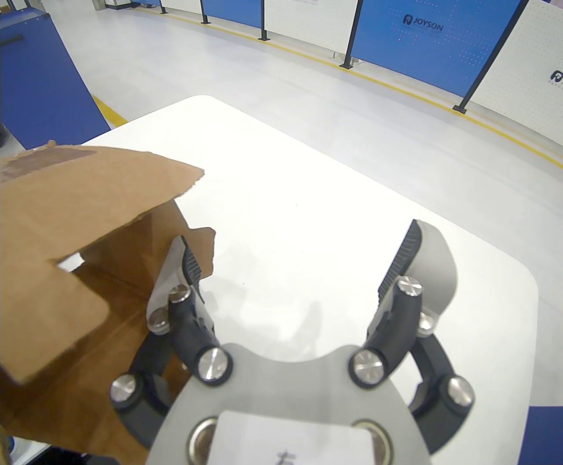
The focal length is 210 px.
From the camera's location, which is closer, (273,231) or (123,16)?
(273,231)

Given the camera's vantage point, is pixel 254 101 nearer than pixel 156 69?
Yes

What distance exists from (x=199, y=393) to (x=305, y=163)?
0.509 metres

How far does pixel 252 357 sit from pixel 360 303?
309mm

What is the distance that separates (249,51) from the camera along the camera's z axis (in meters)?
2.922

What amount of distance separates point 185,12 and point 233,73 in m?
3.105

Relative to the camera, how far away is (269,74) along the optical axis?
250.8cm

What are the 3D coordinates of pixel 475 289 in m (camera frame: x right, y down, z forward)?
(0.328, 0.116, 0.358)

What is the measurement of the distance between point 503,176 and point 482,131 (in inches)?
27.42

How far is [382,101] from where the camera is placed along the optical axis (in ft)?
7.474

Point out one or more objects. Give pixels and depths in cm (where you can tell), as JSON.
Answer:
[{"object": "carton", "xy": [66, 211]}, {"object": "table", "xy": [334, 194], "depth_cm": 46.5}]

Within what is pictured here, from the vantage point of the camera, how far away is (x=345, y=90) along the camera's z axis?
93.47 inches

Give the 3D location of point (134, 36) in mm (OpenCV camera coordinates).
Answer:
(-2513, -3050, 3109)

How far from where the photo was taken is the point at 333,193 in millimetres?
465

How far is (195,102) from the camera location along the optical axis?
0.642 meters

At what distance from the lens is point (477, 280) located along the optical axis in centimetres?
37.0

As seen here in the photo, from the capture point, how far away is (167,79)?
228.3cm

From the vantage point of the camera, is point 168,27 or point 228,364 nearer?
point 228,364
